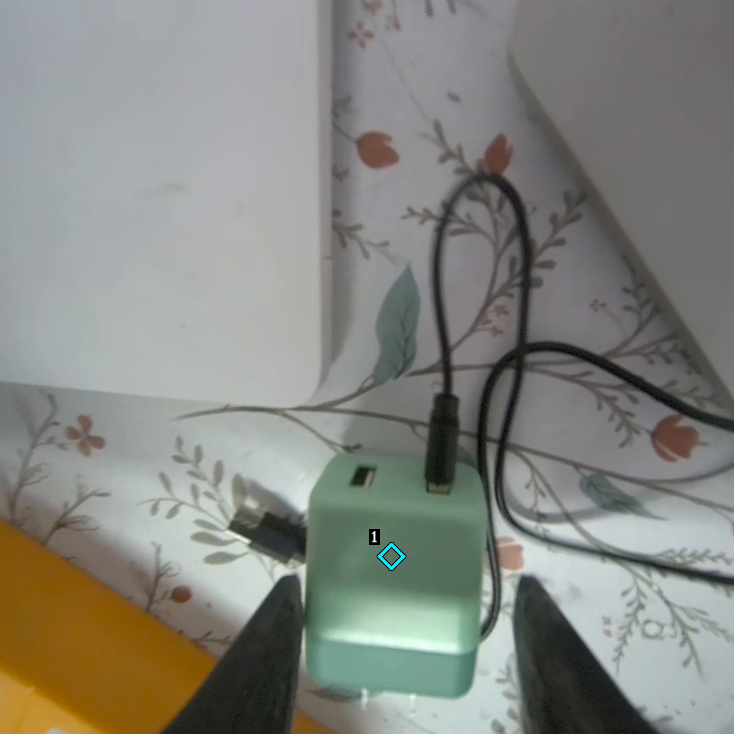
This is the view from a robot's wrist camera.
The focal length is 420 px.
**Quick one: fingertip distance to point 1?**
17 mm

